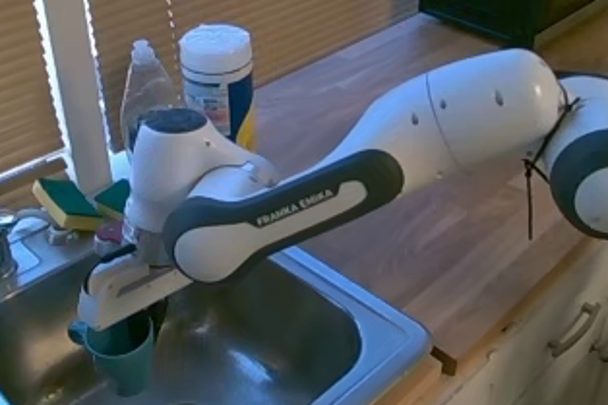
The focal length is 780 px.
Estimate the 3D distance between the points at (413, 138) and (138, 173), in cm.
31.6
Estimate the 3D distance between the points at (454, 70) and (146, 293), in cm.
46.3
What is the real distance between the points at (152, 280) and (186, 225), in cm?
19.6
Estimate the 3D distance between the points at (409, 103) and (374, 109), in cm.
3.9
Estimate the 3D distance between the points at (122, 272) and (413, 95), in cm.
39.4
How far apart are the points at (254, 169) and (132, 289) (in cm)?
21.5
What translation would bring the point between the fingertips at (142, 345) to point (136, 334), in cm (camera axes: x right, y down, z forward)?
-0.4, -2.1, -2.1
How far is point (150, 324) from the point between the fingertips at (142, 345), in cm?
5.0
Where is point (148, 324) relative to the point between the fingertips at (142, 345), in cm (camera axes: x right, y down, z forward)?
1.3, -3.7, -3.4
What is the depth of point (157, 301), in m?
0.991
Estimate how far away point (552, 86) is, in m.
0.737
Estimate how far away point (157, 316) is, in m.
1.007
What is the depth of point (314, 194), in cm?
75.6
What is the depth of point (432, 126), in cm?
75.0
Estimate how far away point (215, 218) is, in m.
0.779
